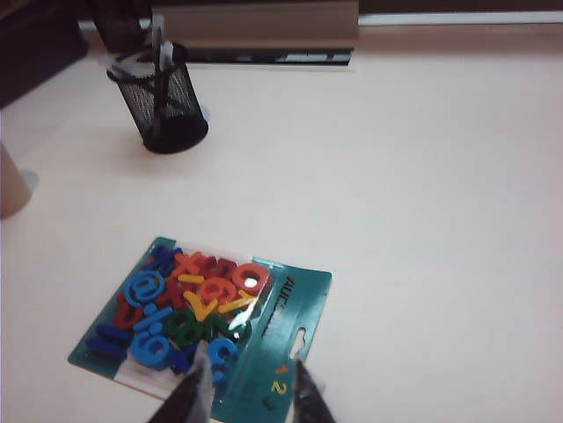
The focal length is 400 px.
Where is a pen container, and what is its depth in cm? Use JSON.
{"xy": [161, 99], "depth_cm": 44.4}
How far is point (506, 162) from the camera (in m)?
0.399
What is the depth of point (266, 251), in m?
0.360
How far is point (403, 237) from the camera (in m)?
0.350
